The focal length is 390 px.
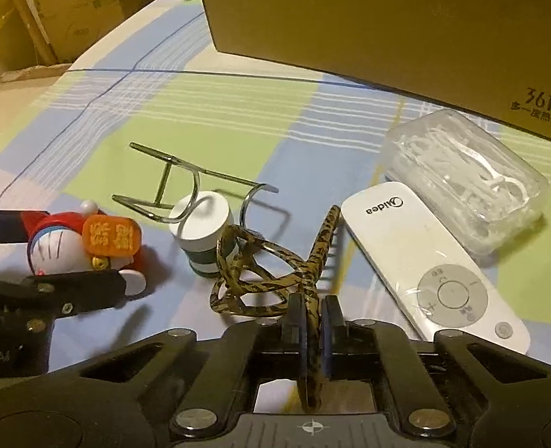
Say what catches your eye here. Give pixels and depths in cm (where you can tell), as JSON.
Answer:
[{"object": "clear ribbed plastic case", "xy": [467, 176]}, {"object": "plain brown cardboard box", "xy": [398, 17], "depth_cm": 23.4}, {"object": "leopard-patterned hair clip", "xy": [260, 272], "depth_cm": 15.8}, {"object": "smooth white remote", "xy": [430, 266], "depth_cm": 16.7}, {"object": "small white-capped jar", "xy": [202, 225], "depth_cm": 18.2}, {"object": "bent wire stand", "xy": [186, 181]}]

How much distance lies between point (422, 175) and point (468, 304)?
76 mm

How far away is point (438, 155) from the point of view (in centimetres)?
19.8

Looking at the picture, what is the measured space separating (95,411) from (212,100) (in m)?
0.292

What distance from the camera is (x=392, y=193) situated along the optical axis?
19.8cm

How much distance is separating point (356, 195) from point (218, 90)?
0.183m

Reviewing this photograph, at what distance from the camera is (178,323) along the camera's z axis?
0.188 meters

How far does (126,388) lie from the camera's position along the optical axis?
0.065 meters

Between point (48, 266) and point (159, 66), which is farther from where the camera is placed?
point (159, 66)

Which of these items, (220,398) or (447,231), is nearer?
(220,398)

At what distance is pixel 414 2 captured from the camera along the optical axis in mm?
217

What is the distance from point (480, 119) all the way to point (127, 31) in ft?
1.518

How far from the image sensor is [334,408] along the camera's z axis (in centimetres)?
14.4

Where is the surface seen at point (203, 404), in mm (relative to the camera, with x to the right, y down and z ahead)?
(-13, 31, 63)

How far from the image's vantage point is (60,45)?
115.5 centimetres

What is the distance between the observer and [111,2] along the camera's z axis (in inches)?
38.73

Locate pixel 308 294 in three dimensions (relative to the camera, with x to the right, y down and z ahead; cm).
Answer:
(1.2, 2.5, 14.1)

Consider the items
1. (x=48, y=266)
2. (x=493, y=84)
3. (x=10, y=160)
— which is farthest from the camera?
(x=10, y=160)
